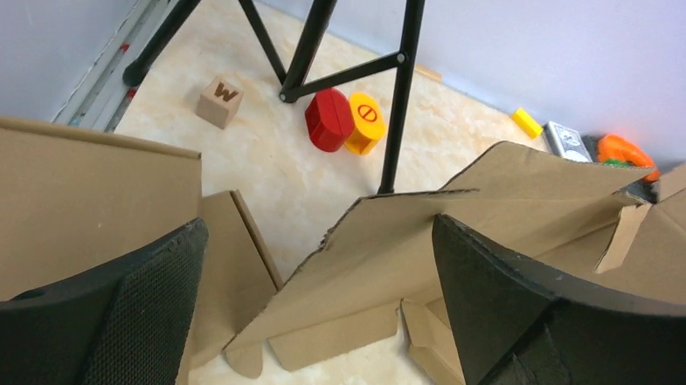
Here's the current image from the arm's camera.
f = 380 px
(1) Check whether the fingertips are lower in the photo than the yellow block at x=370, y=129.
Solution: Yes.
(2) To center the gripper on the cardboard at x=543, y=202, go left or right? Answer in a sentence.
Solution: To line up with the cardboard at x=543, y=202, the gripper must shift right.
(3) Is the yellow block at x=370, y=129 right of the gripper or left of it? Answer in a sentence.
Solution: Relative to the end effector, the yellow block at x=370, y=129 falls on the right.
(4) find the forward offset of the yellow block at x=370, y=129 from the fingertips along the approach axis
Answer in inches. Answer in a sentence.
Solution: Along the gripper's pointing direction, the yellow block at x=370, y=129 lies ahead of the fingertips by 8.5 in.
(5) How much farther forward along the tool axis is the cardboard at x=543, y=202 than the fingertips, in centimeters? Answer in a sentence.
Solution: The along-axis distance from the fingertips to the cardboard at x=543, y=202 works out to 2.2 cm.
